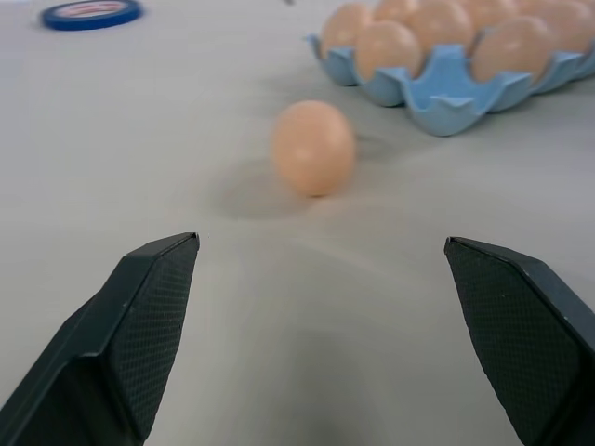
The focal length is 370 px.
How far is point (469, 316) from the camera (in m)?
0.089
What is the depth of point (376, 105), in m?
0.256
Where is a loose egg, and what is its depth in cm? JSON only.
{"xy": [314, 147], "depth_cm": 15.9}
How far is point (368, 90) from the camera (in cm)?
23.5
